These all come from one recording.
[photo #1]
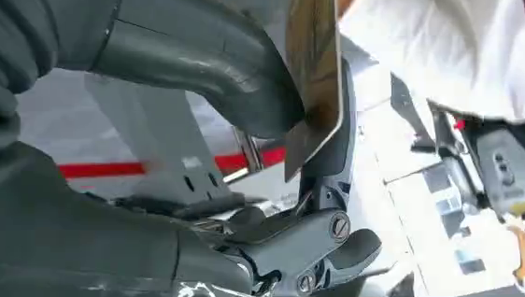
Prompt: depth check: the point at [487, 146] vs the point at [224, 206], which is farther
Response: the point at [487, 146]

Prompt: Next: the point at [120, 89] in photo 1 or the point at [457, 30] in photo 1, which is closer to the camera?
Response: the point at [457, 30] in photo 1

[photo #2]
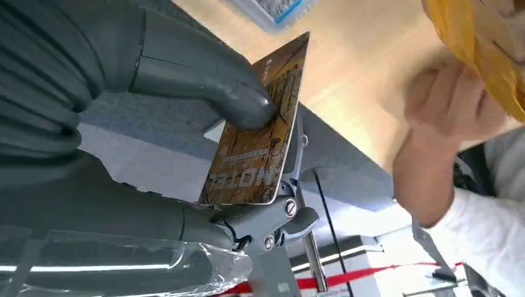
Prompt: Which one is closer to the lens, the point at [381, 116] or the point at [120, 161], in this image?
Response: the point at [381, 116]

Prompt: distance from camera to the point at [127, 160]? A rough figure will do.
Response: ~5 feet

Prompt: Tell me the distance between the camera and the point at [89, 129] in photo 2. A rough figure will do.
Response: ~4 feet

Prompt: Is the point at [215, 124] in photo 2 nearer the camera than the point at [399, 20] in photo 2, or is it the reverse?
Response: the point at [399, 20] in photo 2

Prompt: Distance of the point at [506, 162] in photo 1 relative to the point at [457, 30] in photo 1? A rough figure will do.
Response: ~4 feet

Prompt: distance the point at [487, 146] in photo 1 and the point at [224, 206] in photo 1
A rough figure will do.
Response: ~4 feet

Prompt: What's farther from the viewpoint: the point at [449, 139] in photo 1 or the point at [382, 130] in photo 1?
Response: the point at [382, 130] in photo 1

